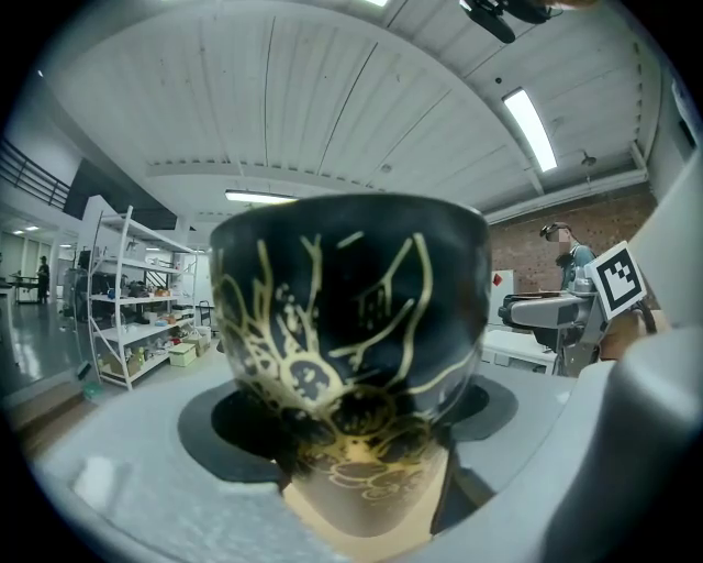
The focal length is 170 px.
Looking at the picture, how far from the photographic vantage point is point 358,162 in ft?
6.113

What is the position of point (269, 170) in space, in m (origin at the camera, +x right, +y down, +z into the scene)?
(-1.107, -1.425, 1.818)

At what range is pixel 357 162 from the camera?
1863 millimetres

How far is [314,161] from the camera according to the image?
1828mm

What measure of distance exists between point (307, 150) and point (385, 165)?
99.6 cm

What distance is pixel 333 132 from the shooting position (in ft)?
4.566

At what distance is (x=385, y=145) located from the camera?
1.559 m

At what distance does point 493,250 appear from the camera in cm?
252.7

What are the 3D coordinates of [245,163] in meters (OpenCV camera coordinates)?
(-1.421, -1.523, 1.684)

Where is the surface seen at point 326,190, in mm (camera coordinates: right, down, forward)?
(-385, -1258, 2179)

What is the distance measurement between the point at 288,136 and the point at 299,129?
0.174 meters

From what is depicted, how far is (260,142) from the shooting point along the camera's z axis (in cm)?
141.0

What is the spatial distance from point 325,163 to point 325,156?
123mm

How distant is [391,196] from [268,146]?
227.7cm

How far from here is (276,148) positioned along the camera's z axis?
1.549 meters

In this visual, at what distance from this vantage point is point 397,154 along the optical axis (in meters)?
1.680
